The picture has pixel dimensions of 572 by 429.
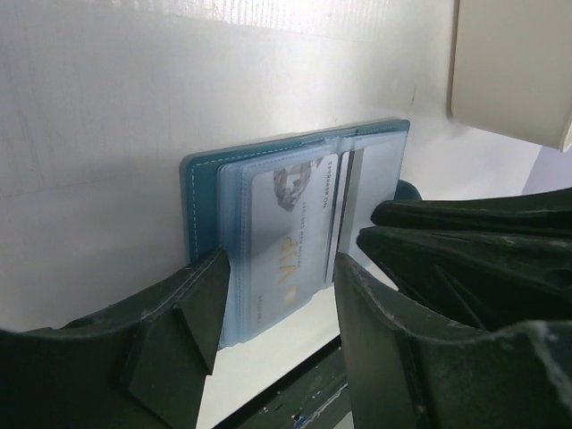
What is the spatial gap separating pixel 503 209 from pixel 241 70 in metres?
0.119

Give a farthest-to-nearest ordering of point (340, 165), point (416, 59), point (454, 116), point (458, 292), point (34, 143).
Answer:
1. point (454, 116)
2. point (416, 59)
3. point (340, 165)
4. point (458, 292)
5. point (34, 143)

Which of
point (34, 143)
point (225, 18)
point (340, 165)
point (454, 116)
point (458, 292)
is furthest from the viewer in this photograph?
point (454, 116)

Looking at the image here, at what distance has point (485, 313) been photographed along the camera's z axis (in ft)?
0.461

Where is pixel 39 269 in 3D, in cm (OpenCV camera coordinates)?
(-7.7, 1.7, 10.6)

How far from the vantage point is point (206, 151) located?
0.431 ft

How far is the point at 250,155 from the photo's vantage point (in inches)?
5.60

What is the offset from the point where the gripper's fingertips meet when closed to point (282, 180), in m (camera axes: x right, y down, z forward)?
(0.002, -0.031, 0.004)

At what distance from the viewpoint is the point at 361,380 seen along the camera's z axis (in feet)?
0.290

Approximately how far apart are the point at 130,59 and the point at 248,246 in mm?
84

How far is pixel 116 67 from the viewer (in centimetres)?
10.0

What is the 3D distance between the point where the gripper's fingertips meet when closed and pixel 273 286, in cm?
3.5

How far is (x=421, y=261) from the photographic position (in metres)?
0.150

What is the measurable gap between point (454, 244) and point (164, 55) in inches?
4.93

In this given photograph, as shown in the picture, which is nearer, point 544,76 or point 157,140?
point 157,140

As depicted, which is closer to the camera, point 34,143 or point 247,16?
point 34,143

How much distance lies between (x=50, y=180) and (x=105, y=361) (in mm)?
69

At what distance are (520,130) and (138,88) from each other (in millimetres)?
235

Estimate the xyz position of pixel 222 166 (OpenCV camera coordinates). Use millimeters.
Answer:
(-26, -18, 134)

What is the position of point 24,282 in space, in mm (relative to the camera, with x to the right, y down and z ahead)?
(-80, 21, 105)

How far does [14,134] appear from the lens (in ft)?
0.294

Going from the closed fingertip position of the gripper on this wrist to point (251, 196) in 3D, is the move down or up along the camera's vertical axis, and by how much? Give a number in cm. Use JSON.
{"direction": "up", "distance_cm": 2.4}

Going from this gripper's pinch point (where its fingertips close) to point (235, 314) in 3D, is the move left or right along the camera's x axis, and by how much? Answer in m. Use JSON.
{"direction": "left", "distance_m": 0.022}

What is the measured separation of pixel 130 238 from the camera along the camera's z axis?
0.123 metres

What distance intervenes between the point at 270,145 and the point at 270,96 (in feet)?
0.064

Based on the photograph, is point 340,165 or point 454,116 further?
point 454,116

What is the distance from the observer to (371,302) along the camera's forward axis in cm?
8.8
